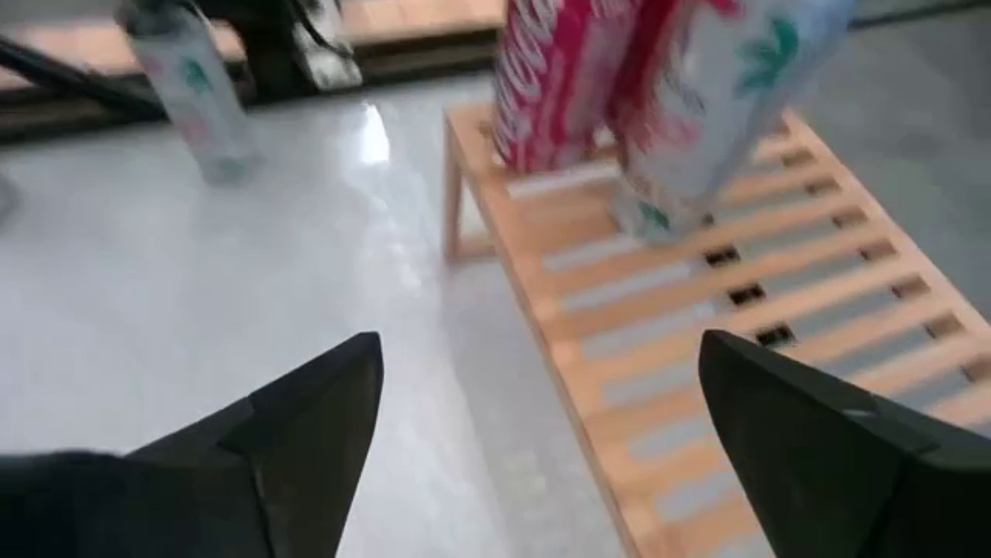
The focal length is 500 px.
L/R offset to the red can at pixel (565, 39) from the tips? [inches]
It comes to 0.9 in to the right.

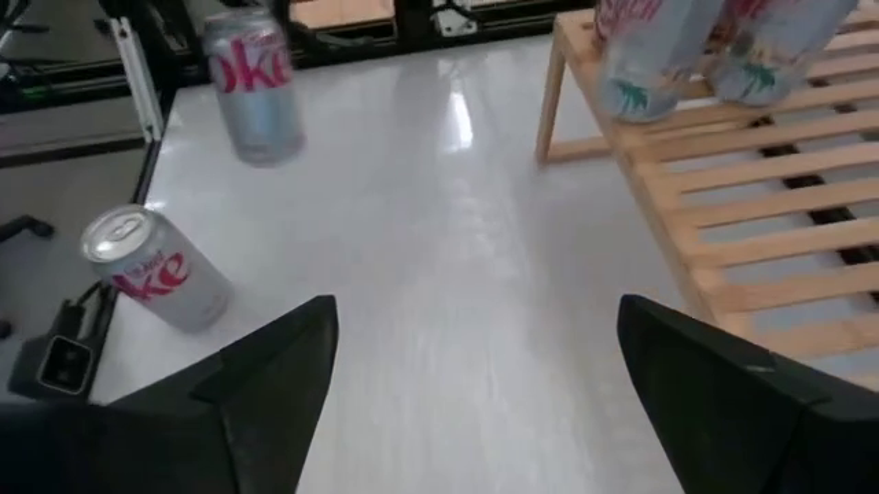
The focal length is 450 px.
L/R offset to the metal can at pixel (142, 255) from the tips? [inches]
It comes to 9.4 in to the left.

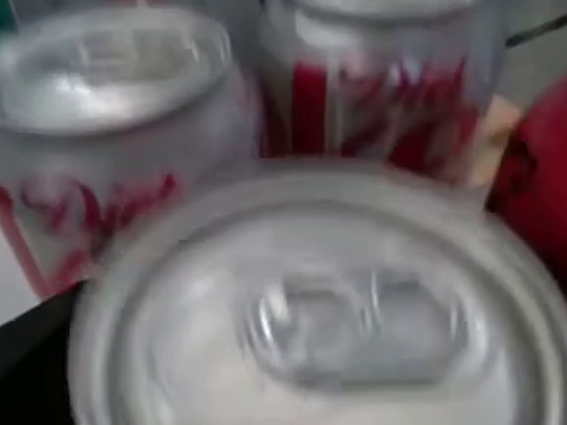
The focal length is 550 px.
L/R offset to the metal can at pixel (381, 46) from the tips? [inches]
It comes to 0.9 in to the right.

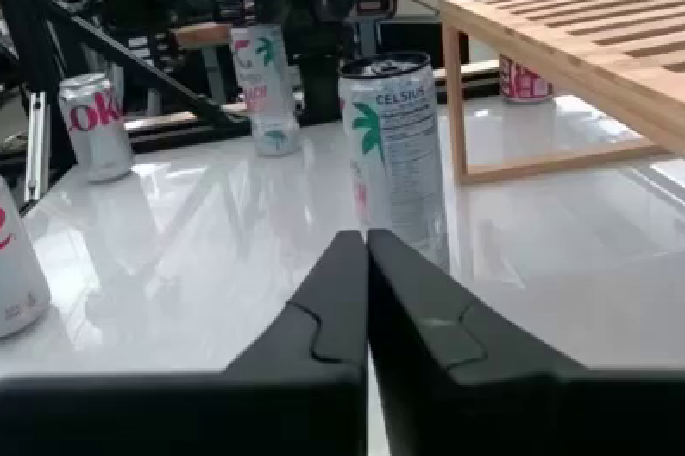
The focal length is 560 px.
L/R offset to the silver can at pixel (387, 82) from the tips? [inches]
It comes to 1.3 in to the right.

